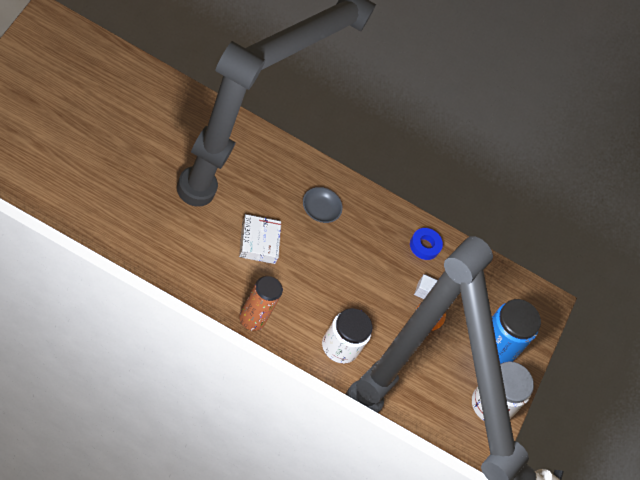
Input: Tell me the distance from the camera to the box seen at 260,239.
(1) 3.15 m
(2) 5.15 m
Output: (1)
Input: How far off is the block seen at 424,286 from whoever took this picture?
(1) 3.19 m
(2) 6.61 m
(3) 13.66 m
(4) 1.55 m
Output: (1)
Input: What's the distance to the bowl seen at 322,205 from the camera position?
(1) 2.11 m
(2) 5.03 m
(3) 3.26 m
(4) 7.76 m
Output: (3)
